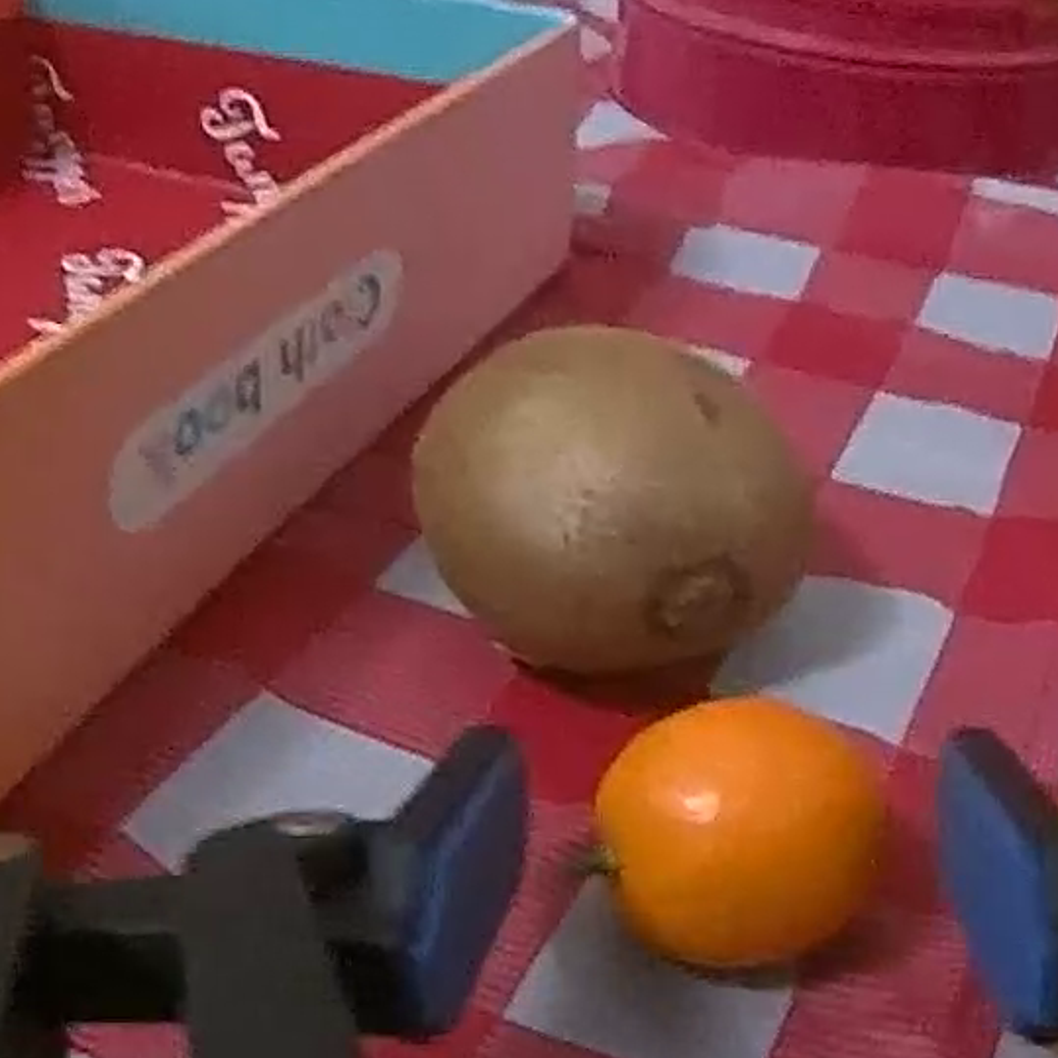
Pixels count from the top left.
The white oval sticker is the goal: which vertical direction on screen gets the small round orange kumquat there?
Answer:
up
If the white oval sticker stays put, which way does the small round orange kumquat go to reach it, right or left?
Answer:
left
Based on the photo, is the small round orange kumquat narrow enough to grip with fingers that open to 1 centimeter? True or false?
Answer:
false
